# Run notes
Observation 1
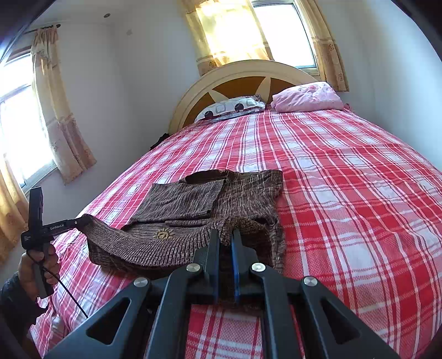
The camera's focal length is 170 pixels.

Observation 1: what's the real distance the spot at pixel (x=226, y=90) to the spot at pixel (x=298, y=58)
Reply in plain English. The straight-line distance between the spot at pixel (x=226, y=90) and the spot at pixel (x=298, y=58) is 0.9 m.
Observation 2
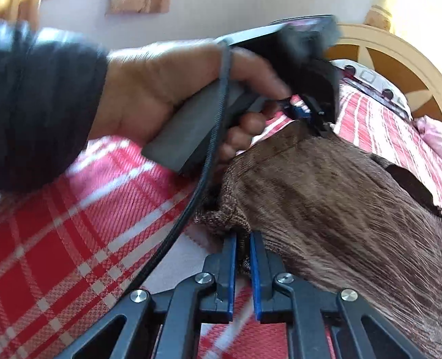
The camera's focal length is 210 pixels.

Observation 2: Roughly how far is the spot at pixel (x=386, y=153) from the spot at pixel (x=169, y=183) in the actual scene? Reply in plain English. The estimated distance from the spot at pixel (x=169, y=183) to the spot at pixel (x=386, y=153) is 0.4 m.
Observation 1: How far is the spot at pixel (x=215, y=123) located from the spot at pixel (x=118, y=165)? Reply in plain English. In the real scene, the spot at pixel (x=215, y=123) and the spot at pixel (x=118, y=165) are separated by 1.2 m, point to point.
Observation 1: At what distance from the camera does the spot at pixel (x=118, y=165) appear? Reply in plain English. The spot at pixel (x=118, y=165) has a depth from the camera of 1.7 m.
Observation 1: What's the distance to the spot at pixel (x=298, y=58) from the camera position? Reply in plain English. The spot at pixel (x=298, y=58) has a depth from the camera of 1.2 m.
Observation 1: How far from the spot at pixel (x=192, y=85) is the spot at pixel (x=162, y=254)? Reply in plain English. A straight line from the spot at pixel (x=162, y=254) to the spot at pixel (x=192, y=85) would be 1.9 m long.
